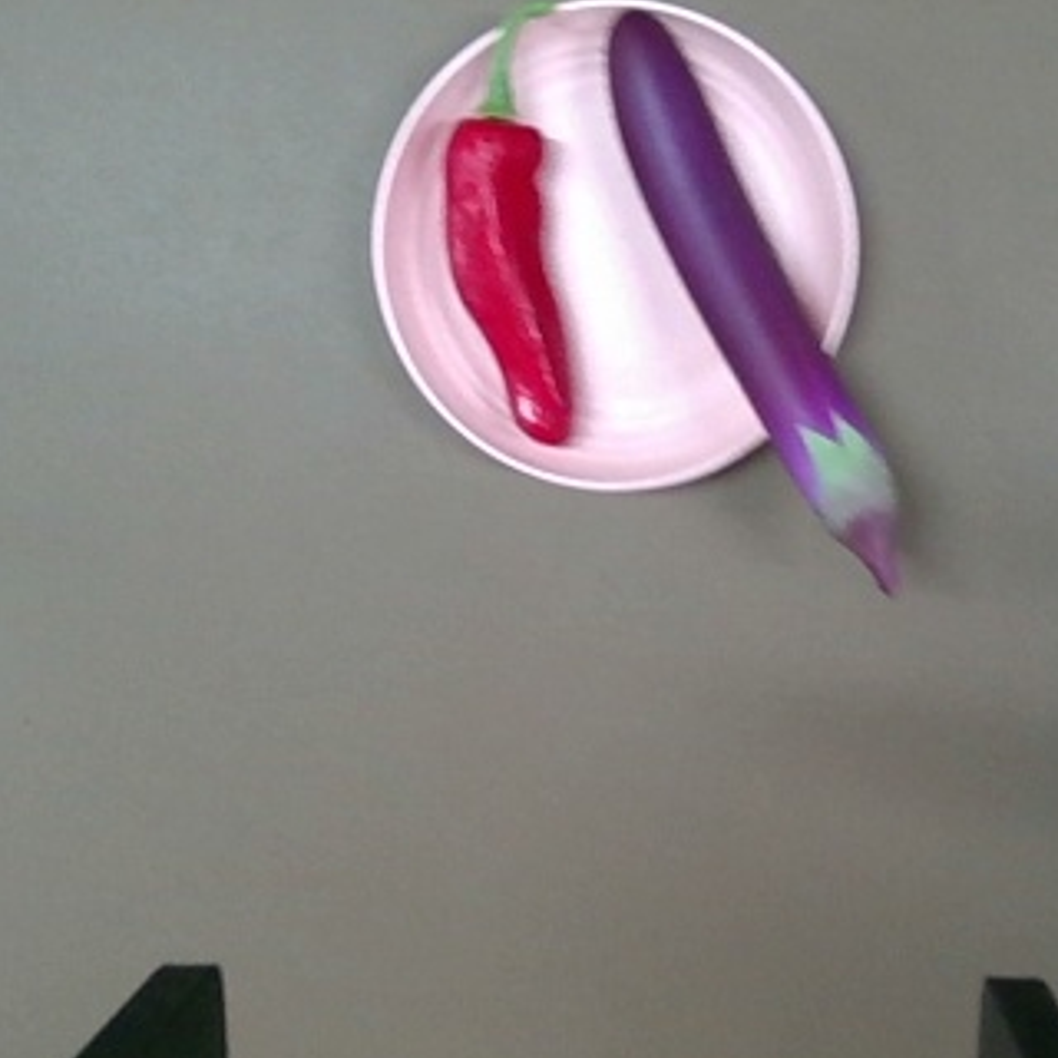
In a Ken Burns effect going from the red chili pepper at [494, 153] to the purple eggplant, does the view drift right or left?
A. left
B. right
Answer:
B
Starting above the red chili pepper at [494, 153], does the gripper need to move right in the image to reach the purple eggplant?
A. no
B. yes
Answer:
B
